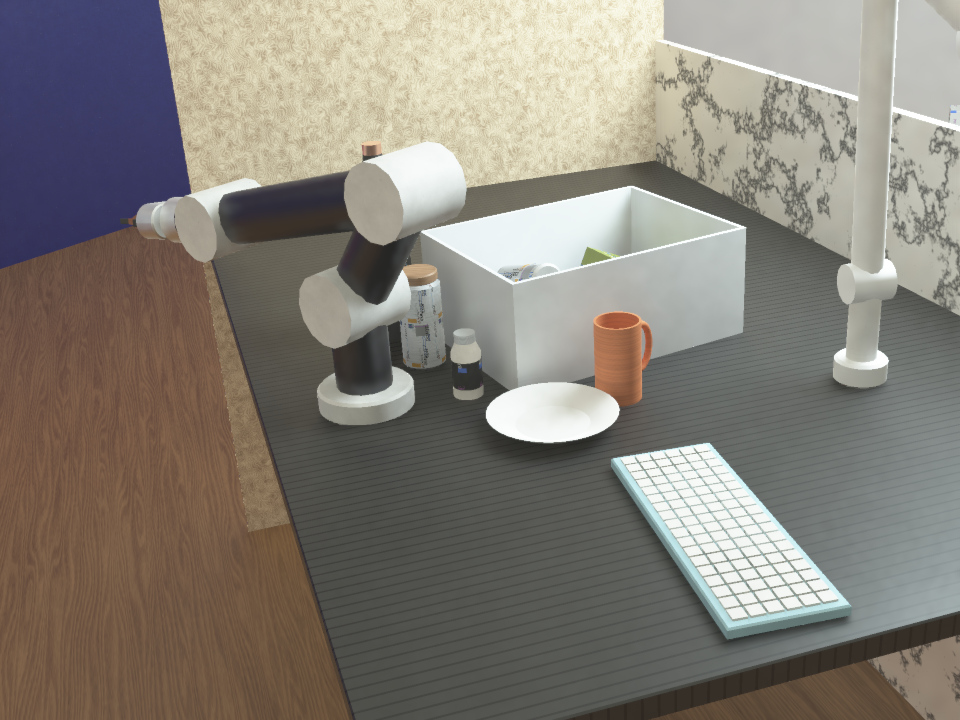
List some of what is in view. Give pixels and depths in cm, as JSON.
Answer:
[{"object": "mug", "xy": [620, 355], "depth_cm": 156.3}, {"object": "bottle", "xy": [466, 365], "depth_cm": 162.2}]

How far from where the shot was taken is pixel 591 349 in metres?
1.674

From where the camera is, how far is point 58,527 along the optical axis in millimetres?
2910

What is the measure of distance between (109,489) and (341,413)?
5.601 ft

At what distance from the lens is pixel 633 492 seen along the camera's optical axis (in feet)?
4.464

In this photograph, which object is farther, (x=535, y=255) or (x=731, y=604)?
(x=535, y=255)

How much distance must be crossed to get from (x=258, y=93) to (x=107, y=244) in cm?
288.9

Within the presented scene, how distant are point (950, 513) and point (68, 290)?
3.933 metres

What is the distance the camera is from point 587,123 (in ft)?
8.851

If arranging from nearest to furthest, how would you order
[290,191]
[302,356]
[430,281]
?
1. [290,191]
2. [430,281]
3. [302,356]

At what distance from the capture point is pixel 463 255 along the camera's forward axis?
169.9cm

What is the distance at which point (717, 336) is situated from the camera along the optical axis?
178.0cm

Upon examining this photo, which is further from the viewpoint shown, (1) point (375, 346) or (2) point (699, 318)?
(2) point (699, 318)

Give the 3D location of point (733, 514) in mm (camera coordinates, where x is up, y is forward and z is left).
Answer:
(-172, 1294, -283)

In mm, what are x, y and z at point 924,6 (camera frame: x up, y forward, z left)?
(1340, 4397, -1685)

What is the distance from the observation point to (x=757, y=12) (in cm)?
482.2

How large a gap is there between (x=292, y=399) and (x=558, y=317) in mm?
404

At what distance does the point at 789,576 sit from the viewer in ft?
3.874
